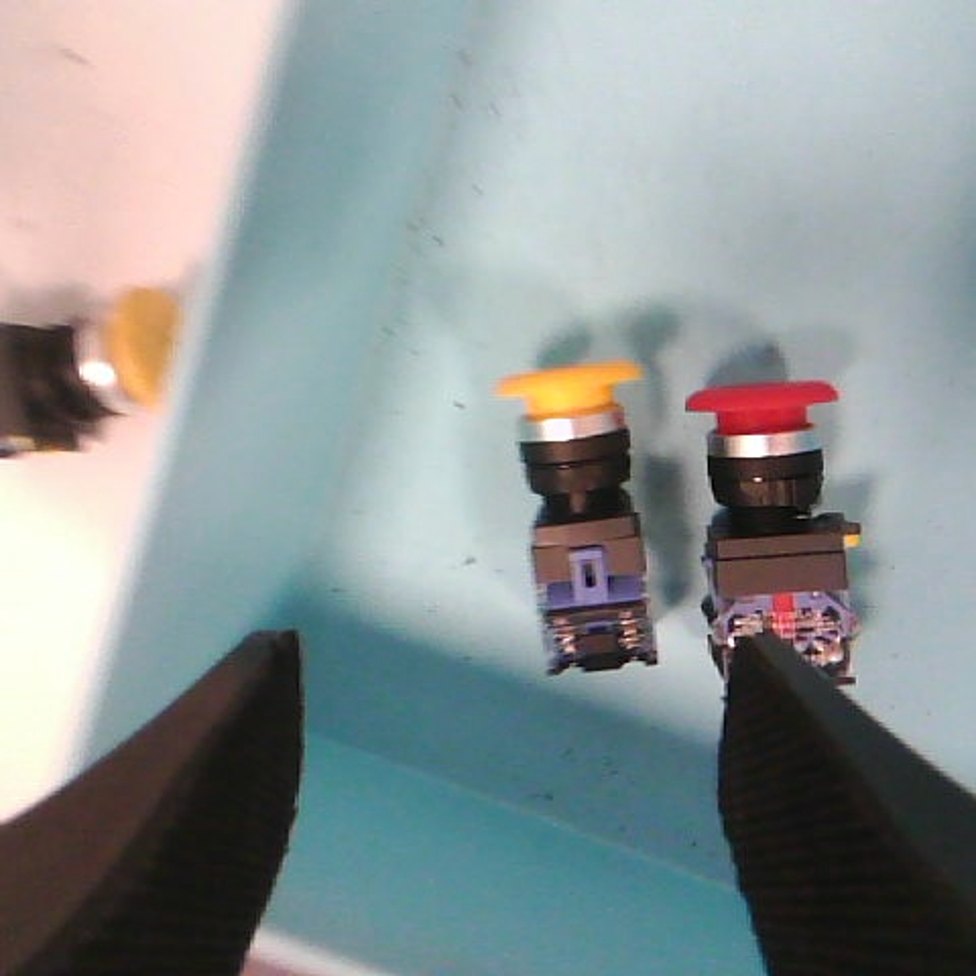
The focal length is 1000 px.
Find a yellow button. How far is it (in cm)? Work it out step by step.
Position in the image: (568, 391)
Edge pixels: (566, 366), (572, 416)
Apparent span = sqrt((572 - 566)**2 + (416 - 366)**2) = 50 px
True span ~ 1.3 cm
Distance from the camera = focal length * true span / apparent span = 1000 * 1.3 / 50 = 26.0 cm
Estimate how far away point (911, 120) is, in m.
0.28
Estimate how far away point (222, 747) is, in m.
0.09
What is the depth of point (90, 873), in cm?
6.7
